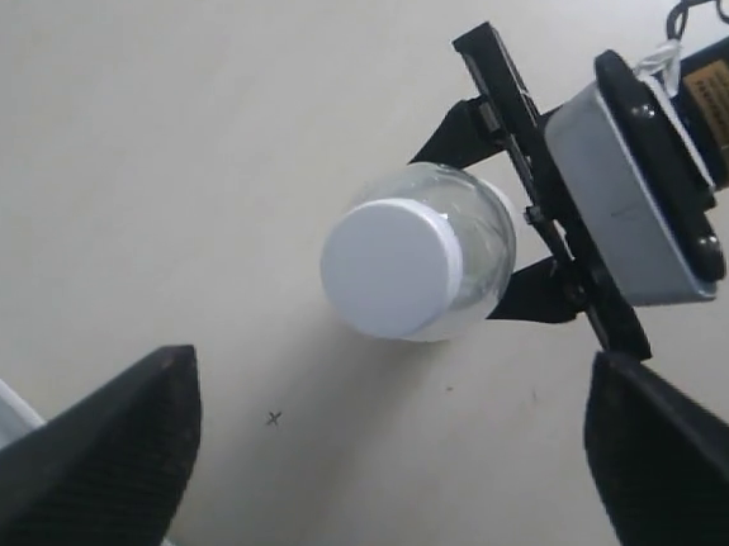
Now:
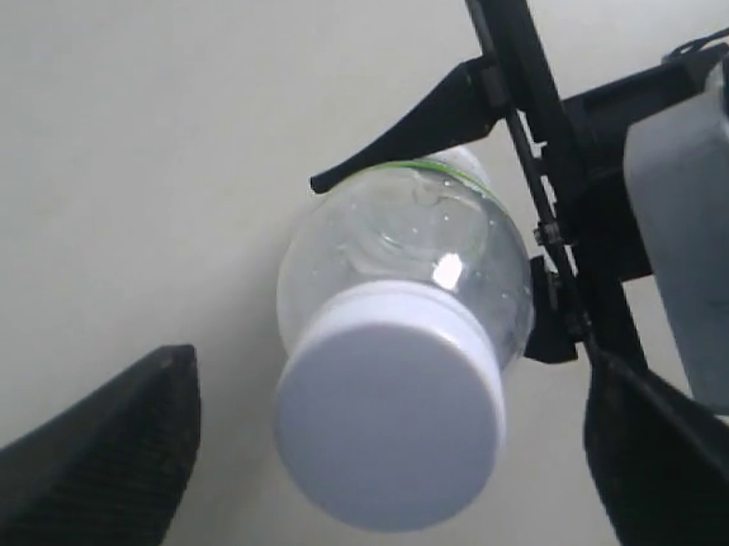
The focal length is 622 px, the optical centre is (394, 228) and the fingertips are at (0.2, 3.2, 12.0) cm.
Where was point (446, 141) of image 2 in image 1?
[456, 157]
